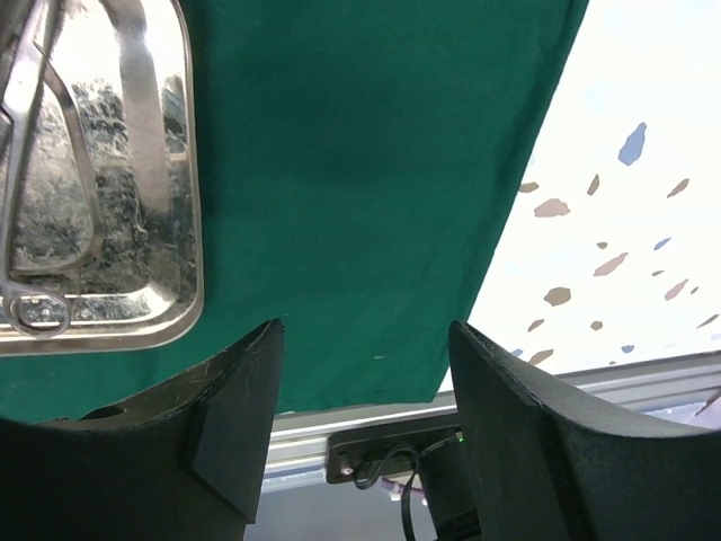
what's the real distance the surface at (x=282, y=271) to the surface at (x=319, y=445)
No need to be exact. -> About 186 millimeters
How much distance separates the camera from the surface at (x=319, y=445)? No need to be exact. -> About 335 millimeters
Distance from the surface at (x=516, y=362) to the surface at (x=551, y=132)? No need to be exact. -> About 124 millimeters
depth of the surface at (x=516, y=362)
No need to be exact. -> About 103 millimeters
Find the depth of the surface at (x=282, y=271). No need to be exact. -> About 201 millimeters
